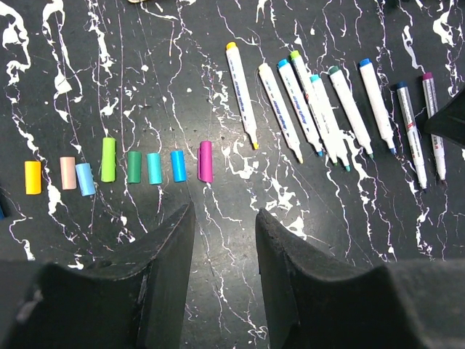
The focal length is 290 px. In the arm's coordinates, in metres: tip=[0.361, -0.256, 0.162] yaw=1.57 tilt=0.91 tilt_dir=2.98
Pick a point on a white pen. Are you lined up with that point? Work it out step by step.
White pen: pixel (265, 72)
Where the gripper would land if it went straight down: (198, 197)
Offset right in the image ~ 0.069 m
Offset up in the image ~ 0.131 m
Image right, in the arm's axes = (cos(yaw), sin(yaw)) = (cos(1.57), sin(1.57)) = (0.001, 1.000)
Image up, in the arm's axes = (-sin(yaw), cos(yaw)) = (-1.000, 0.001)
Move = offset right * image right + offset up * image up = 0.069 * (0.001, 1.000) + 0.131 * (-1.000, 0.001) = (-0.131, 0.069) m
Goal = tip + move = (0.361, -0.256) + (-0.131, 0.069) = (0.230, -0.187) m
Length of the move = sqrt((-0.131)**2 + 0.069**2) = 0.148 m
Lined up (within 0.02 m)? 0.148 >= 0.02, so no
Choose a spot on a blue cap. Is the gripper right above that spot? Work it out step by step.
Blue cap: pixel (178, 163)
Where the gripper would land if it went straight down: (198, 197)
Offset right in the image ~ -0.020 m
Offset up in the image ~ 0.034 m
Image right, in the arm's axes = (cos(yaw), sin(yaw)) = (cos(1.57), sin(1.57)) = (0.001, 1.000)
Image up, in the arm's axes = (-sin(yaw), cos(yaw)) = (-1.000, 0.001)
Move = offset right * image right + offset up * image up = -0.020 * (0.001, 1.000) + 0.034 * (-1.000, 0.001) = (-0.034, -0.020) m
Goal = tip + move = (0.361, -0.256) + (-0.034, -0.020) = (0.327, -0.276) m
Length of the move = sqrt((-0.034)**2 + (-0.020)**2) = 0.039 m
Lined up (within 0.02 m)? 0.039 >= 0.02, so no
